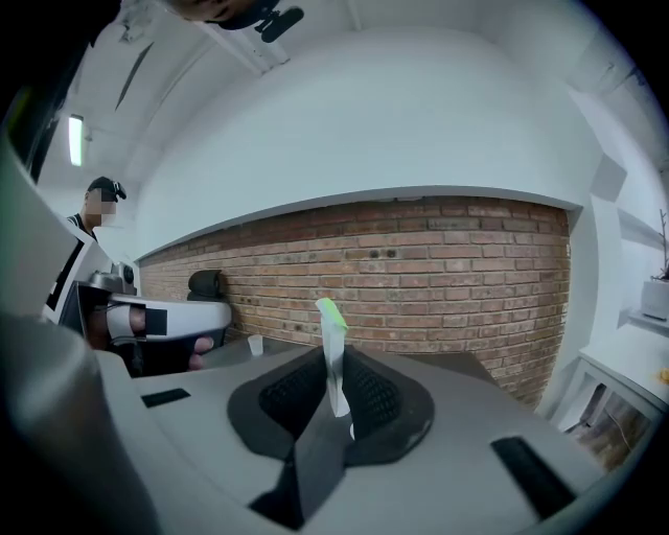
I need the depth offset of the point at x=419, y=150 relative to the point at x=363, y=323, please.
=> about -0.206 meters
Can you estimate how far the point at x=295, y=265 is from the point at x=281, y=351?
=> about 0.409 meters
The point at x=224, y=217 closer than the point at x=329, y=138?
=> no
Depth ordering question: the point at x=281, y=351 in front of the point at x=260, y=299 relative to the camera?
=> yes
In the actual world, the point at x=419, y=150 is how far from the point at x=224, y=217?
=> about 0.938 meters
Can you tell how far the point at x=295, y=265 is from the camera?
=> about 0.742 meters
